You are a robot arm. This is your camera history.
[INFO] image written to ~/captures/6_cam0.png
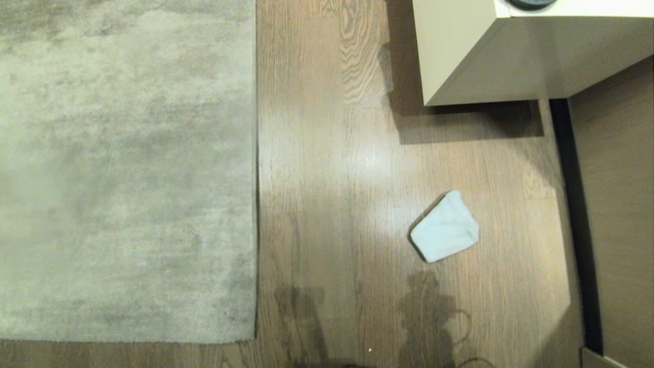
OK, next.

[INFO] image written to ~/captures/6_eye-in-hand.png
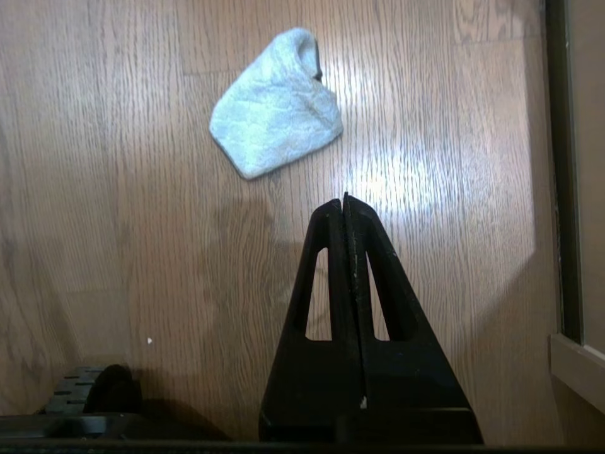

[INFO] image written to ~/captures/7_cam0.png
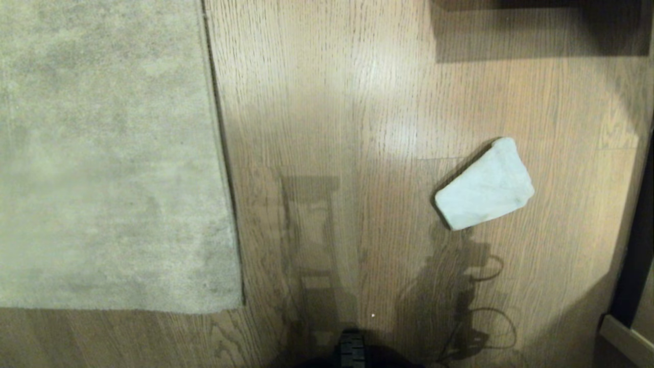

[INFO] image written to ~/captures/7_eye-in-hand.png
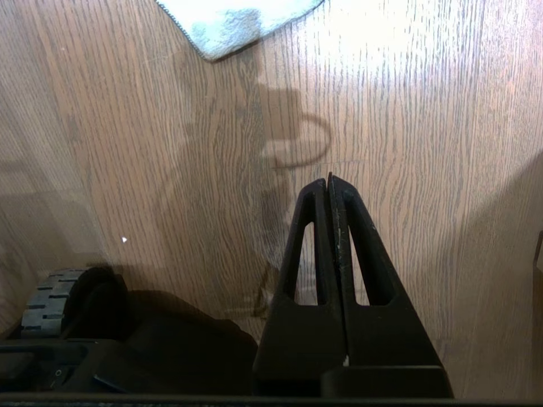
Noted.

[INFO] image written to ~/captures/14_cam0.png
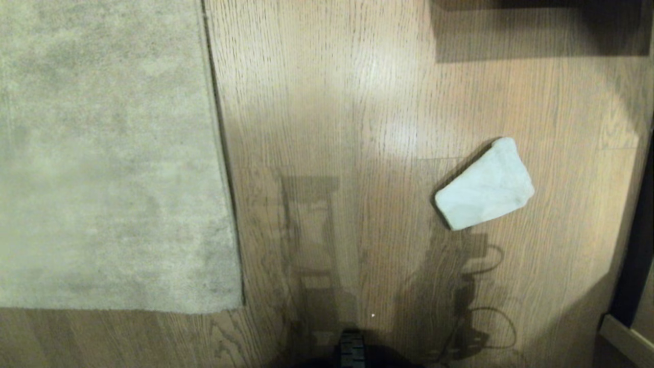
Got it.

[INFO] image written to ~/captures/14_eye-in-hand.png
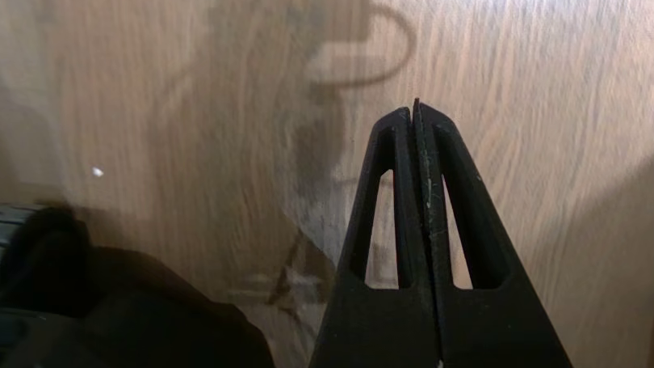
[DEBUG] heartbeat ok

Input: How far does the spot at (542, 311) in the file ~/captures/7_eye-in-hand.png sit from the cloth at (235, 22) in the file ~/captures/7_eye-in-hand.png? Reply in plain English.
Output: Estimated: 0.608 m.
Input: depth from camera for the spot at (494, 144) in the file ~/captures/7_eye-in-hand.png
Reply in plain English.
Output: 0.430 m or so.
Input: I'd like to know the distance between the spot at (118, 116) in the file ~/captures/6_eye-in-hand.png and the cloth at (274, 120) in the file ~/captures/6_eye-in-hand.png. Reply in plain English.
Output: I'd say 0.234 m.
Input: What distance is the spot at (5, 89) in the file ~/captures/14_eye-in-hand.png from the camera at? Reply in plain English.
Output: The depth is 0.494 m.
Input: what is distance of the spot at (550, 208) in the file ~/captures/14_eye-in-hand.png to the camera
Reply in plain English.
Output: 0.501 m or so.
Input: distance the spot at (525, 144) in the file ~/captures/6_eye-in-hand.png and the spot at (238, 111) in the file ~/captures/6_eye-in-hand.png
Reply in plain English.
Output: My estimate is 0.398 m.
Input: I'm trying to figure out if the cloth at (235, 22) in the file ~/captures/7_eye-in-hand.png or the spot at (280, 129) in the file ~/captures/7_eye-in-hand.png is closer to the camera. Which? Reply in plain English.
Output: Looks like the cloth at (235, 22) in the file ~/captures/7_eye-in-hand.png.
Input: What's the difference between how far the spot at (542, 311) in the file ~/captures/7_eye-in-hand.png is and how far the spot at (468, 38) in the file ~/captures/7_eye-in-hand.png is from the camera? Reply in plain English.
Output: 0.152 m, approximately.
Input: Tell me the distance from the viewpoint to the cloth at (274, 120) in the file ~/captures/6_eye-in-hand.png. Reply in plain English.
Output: That's 0.530 m.
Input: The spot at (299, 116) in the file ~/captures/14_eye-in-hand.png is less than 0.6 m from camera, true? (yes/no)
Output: yes
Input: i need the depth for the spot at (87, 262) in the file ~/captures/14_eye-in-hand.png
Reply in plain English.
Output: I'd say 0.560 m.
